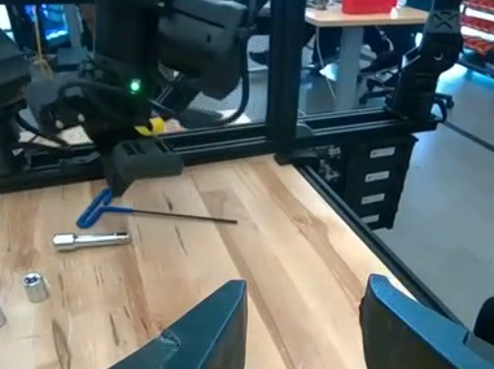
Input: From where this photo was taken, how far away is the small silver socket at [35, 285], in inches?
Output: 13.9in
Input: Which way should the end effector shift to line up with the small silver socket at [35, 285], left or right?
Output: left
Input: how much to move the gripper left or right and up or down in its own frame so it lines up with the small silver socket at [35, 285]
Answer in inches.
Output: 8.2in to the left / 4.4in down
